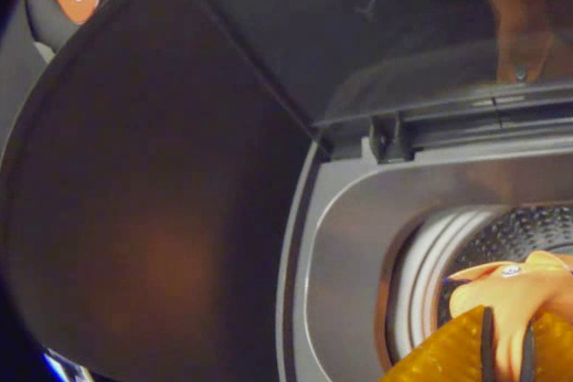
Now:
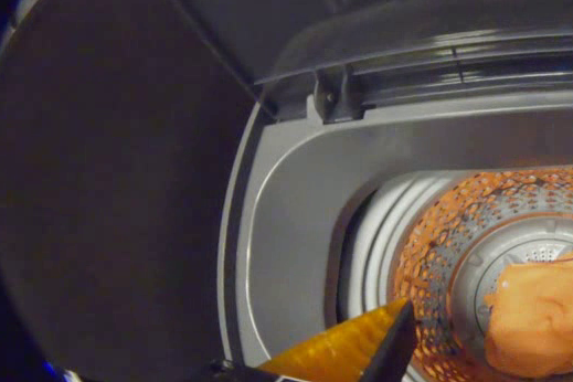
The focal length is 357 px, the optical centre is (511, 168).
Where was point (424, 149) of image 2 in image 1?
[467, 187]
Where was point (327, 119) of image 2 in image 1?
[381, 160]
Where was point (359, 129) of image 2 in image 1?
[409, 169]
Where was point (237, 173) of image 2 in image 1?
[293, 206]
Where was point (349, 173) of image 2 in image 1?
[399, 209]
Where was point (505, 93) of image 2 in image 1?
[540, 136]
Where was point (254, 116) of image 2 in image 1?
[312, 154]
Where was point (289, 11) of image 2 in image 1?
[341, 61]
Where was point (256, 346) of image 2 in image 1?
[314, 369]
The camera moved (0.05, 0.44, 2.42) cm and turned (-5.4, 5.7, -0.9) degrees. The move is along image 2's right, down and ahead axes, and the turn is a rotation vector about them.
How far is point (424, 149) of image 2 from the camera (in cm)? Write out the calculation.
In image 1: (467, 187)
Lens distortion: small
Without the rotation = (467, 187) rotated by (5.4, -5.7, 0.9) degrees = (430, 152)
Disparity in x = 430 - 424 = 6 px, too small to triangulate
Depth by eye: about 21.5 cm
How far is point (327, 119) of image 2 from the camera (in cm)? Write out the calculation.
In image 1: (381, 160)
Lens distortion: too large to triangulate
Depth by eye: about 19.5 cm
